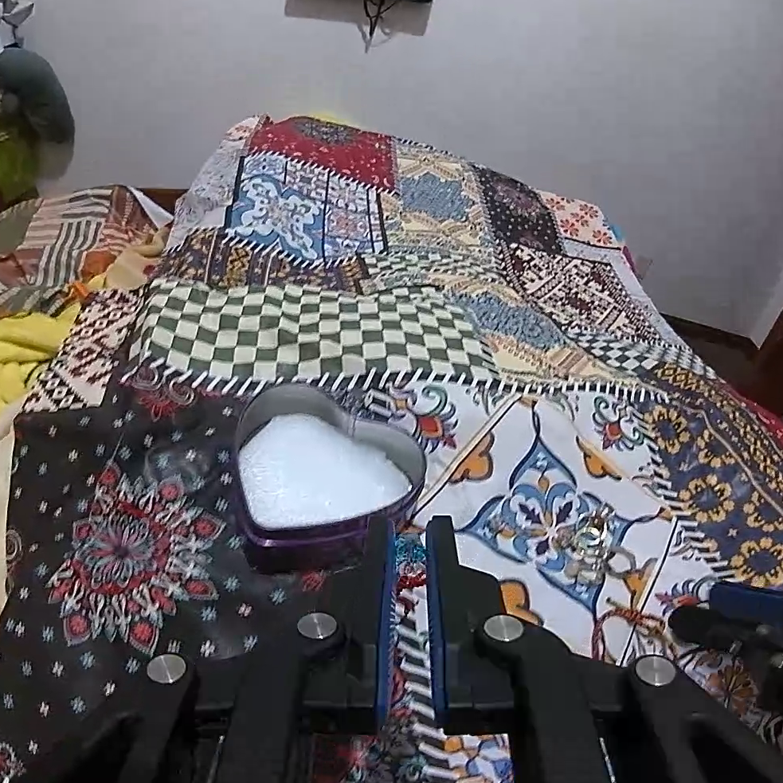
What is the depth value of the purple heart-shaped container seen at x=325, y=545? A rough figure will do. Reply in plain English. From the lens, the purple heart-shaped container seen at x=325, y=545 is about 21 cm away.
